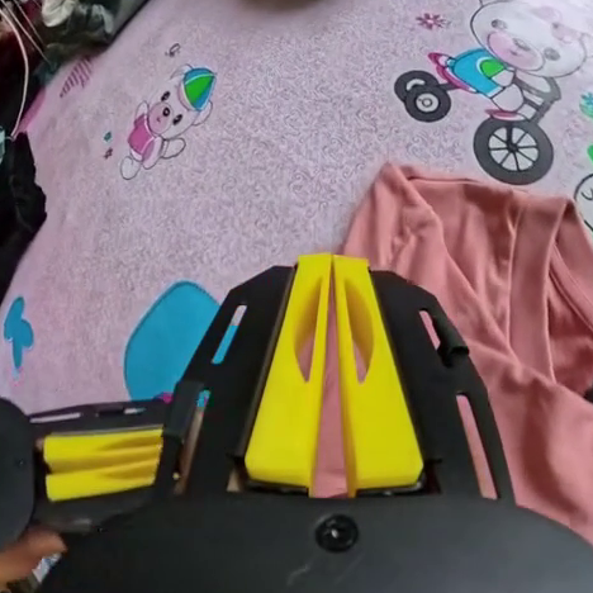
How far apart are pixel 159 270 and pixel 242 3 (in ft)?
1.087

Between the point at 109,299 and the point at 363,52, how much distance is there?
1.110 feet

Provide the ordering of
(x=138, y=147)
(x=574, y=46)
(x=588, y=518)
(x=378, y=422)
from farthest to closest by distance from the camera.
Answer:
(x=138, y=147)
(x=574, y=46)
(x=588, y=518)
(x=378, y=422)

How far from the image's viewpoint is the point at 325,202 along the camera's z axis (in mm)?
255

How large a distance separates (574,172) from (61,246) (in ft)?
1.727

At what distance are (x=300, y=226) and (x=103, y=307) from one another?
0.228 metres

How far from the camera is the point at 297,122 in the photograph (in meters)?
0.275

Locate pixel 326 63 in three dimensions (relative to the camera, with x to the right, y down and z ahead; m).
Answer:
(0.024, -0.207, 0.272)

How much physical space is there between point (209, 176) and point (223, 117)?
0.208 feet

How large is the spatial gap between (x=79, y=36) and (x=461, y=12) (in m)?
0.589

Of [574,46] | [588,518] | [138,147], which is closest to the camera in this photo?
[588,518]

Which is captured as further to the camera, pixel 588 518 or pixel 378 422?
pixel 588 518

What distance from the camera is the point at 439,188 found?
21.6 centimetres

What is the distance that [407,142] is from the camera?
0.774 ft

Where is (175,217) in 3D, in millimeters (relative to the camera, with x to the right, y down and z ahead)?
(-113, -71, 312)

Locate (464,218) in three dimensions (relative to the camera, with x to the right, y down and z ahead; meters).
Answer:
(0.108, -0.049, 0.208)

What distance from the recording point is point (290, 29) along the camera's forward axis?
295 millimetres

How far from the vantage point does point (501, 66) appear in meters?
0.211

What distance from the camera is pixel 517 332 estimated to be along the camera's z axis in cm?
18.6

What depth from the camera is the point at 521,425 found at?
172 millimetres

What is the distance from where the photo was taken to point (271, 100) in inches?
11.38

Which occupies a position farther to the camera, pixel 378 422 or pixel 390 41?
pixel 390 41

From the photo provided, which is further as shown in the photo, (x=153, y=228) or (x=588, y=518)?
(x=153, y=228)
